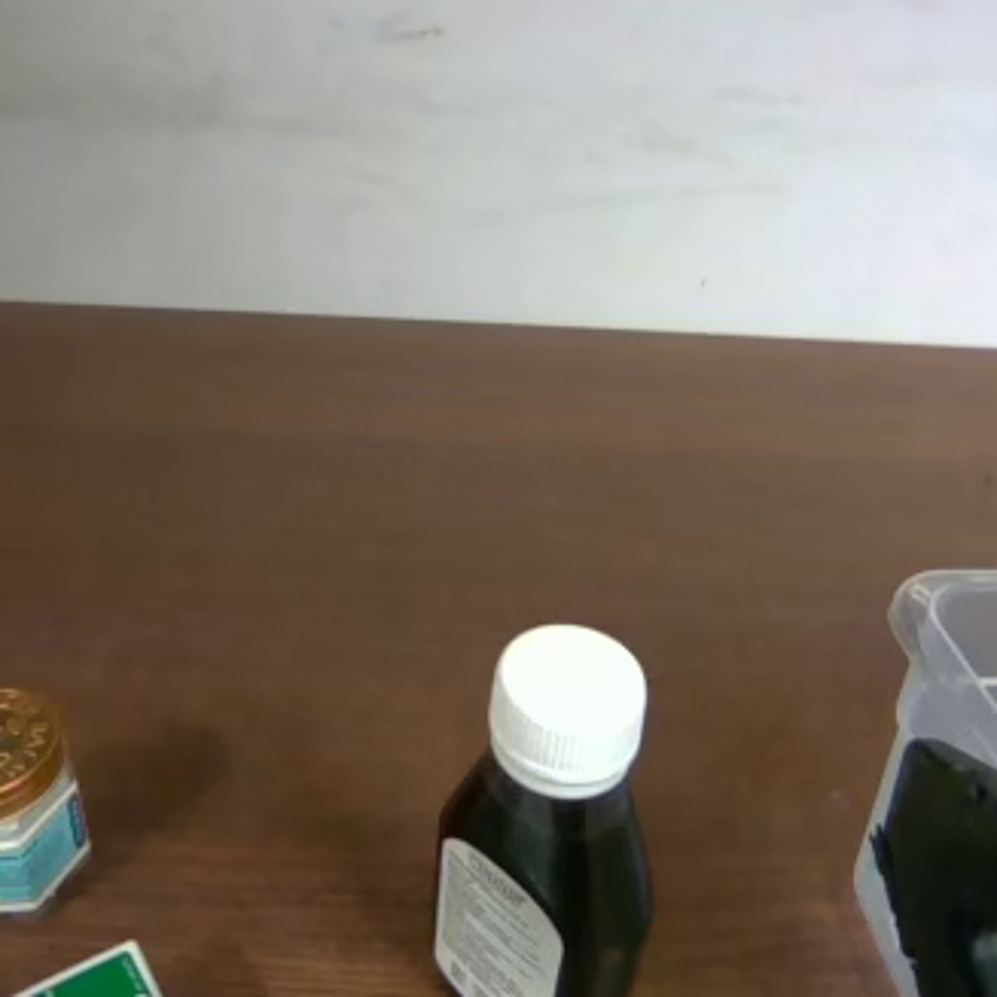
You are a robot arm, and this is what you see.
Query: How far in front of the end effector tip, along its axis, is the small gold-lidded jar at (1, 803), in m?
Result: 0.107 metres
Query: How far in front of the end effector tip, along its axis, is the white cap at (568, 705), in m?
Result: 0.075 metres
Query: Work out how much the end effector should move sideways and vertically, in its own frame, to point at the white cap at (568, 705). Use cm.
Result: 2.9 centimetres right, 5.2 centimetres down
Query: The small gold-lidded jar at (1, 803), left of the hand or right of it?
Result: left
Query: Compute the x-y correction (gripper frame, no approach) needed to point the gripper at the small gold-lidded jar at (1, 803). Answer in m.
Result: 0.101 metres left, 0.111 metres down
